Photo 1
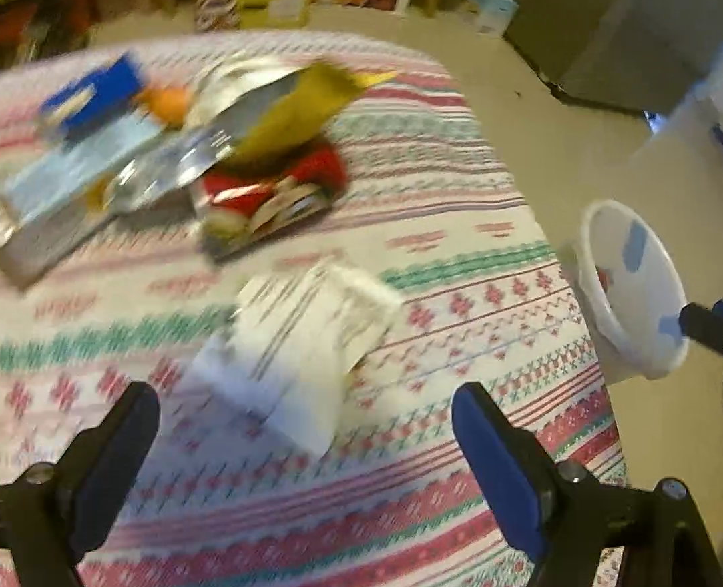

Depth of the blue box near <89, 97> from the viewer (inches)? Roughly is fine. Approx. 6 inches
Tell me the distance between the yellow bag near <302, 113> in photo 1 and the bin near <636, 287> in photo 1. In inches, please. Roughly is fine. Approx. 18 inches
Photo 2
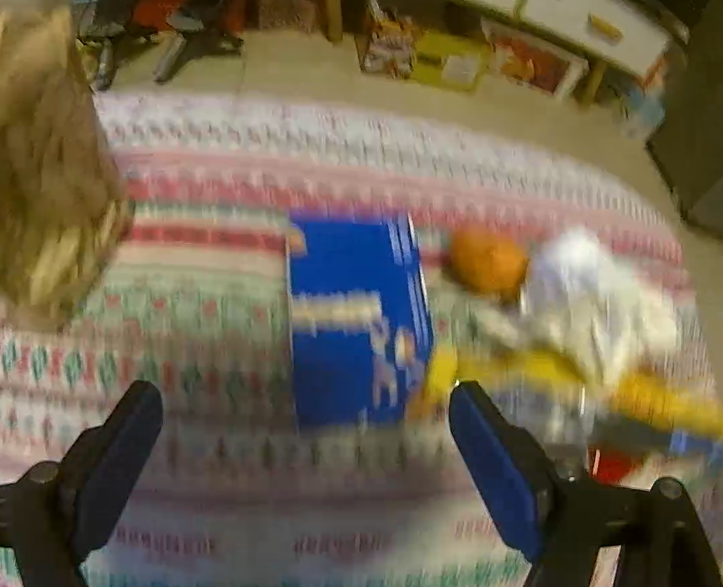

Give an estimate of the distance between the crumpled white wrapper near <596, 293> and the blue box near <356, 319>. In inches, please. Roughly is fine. Approx. 4 inches
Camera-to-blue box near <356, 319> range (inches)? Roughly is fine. Approx. 6 inches
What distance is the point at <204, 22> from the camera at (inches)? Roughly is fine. Approx. 24 inches
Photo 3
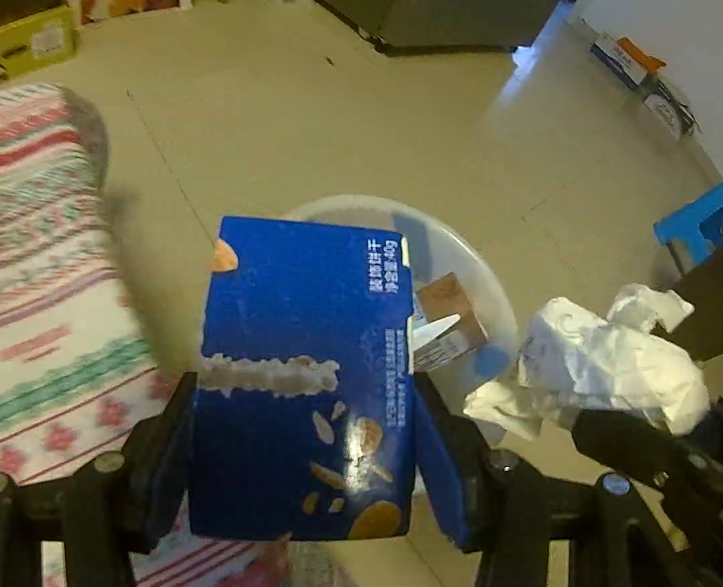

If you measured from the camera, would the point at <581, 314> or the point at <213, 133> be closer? The point at <581, 314>
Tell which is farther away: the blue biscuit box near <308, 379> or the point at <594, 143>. The point at <594, 143>
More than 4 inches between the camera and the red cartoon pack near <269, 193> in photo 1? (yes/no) Yes
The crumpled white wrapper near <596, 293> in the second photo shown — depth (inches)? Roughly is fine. Approx. 6 inches
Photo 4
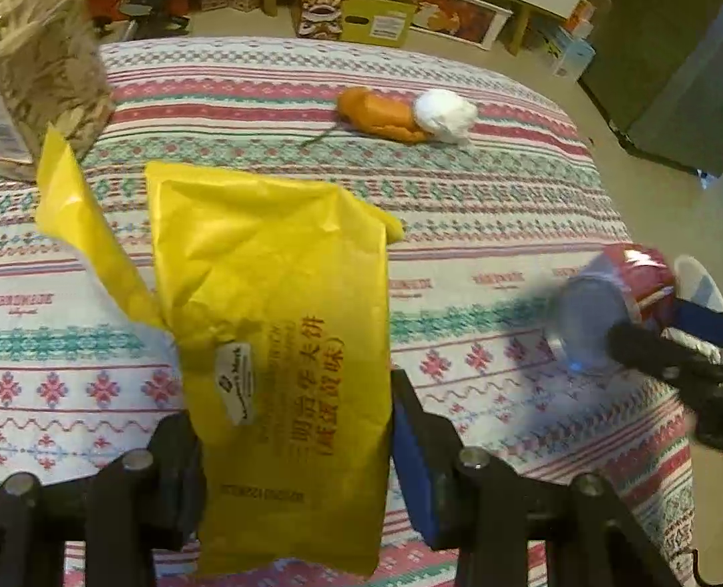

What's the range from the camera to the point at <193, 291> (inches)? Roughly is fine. Approx. 4 inches
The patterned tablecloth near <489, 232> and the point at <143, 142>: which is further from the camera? The patterned tablecloth near <489, 232>
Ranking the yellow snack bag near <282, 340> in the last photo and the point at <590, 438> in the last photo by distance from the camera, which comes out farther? The point at <590, 438> in the last photo
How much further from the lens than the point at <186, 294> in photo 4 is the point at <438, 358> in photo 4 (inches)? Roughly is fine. Approx. 5 inches
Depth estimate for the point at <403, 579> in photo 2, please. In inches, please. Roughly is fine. Approx. 6 inches
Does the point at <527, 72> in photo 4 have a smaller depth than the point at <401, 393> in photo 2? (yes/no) No
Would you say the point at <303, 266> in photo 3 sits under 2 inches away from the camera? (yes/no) No
